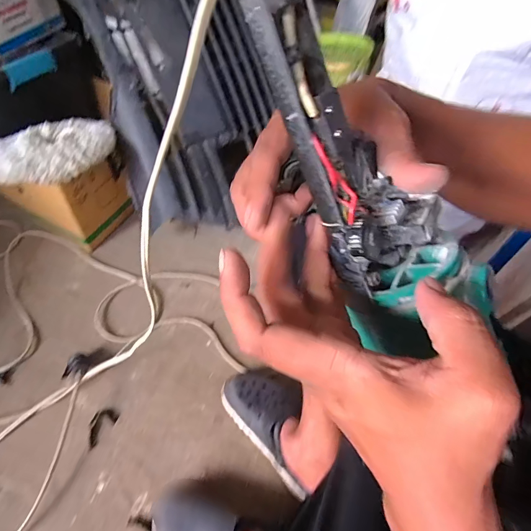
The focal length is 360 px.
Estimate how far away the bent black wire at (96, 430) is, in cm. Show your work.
Opposite edges: (118, 412), (88, 447)
Actual size ≈ 8.4 cm
Size in pixels = √((118 - 88)² + (447 - 412)²) = 46 px
Depth = focal length × actual size / size in pixels = 360 × 8.4 / 46 = 65.7 cm
